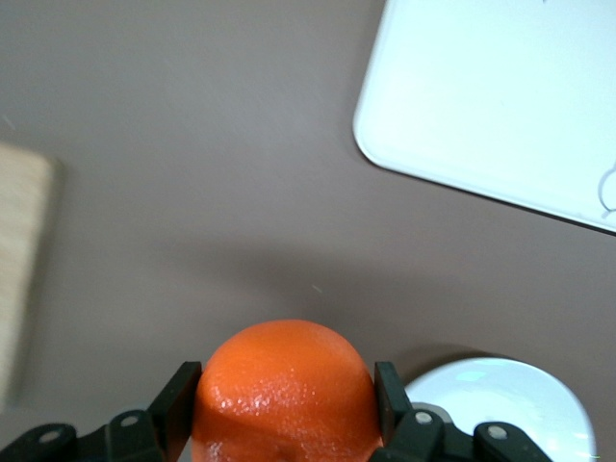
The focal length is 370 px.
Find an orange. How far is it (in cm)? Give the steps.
Location: (285, 390)
Edges: (197, 390), (373, 390)
Span in the image = 373 - 197 = 176 px
Actual span ≈ 6.6 cm
Depth = focal length × actual span / span in the image = 370 × 6.6 / 176 = 13.9 cm
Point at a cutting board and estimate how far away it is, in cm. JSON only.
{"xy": [29, 175], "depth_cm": 31.9}
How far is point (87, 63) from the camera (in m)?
0.322
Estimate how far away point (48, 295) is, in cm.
34.7
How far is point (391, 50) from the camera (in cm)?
33.2
